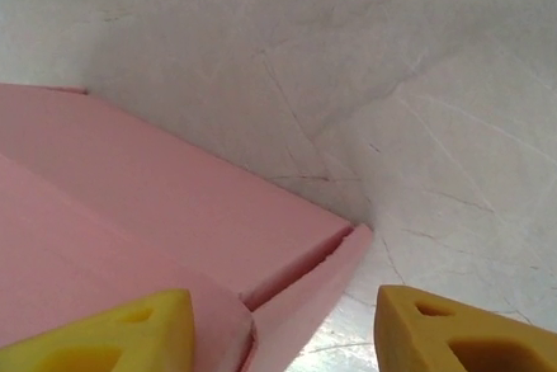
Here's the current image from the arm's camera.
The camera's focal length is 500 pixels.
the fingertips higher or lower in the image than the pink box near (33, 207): Lower.
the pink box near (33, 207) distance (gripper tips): 0.069 m.
